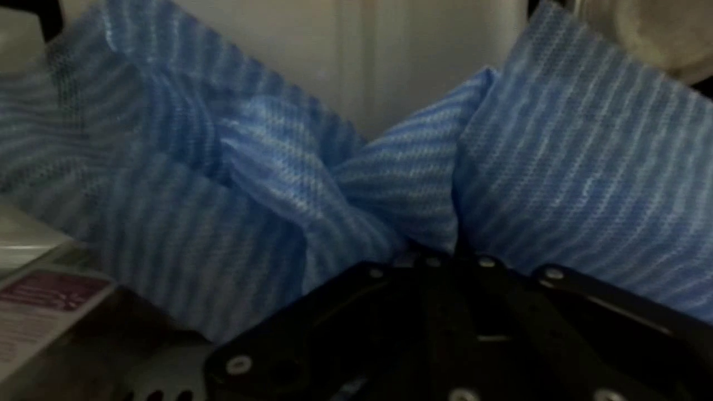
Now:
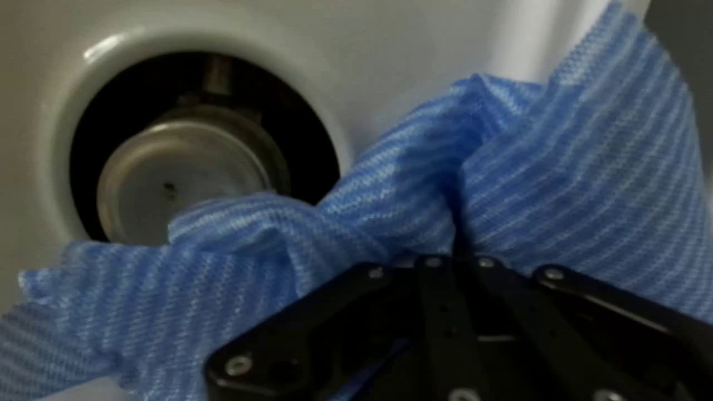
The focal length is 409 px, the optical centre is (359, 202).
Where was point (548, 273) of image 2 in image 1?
on the gripper
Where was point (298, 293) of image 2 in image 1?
moved
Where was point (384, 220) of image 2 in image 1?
moved
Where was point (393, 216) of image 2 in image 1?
moved
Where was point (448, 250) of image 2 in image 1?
on the gripper
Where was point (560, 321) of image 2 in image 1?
on the gripper
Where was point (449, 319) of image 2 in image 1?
on the gripper
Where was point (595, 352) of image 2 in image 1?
on the gripper
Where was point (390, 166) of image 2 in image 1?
moved
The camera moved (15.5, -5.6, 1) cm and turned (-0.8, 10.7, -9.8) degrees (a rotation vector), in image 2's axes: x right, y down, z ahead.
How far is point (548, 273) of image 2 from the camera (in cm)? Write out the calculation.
Match in image 1: it moves with the camera, so can't triangulate
Depth ≈ 12.0 cm
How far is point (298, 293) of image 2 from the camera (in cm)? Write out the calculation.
Match in image 1: it moved, so can't triangulate
Depth ≈ 13.4 cm
